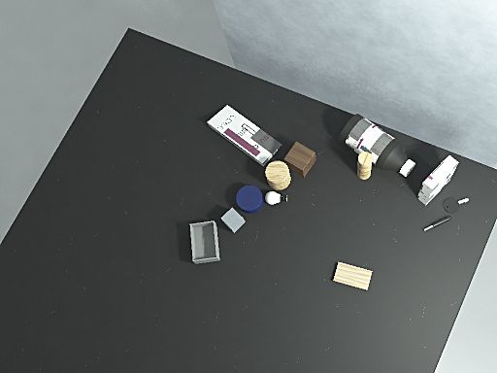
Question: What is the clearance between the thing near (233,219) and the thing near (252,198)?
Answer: 11 mm

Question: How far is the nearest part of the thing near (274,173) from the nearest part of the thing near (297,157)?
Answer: 6 mm

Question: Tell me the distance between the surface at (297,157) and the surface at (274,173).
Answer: 52 mm

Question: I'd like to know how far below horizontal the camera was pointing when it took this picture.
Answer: 70 deg

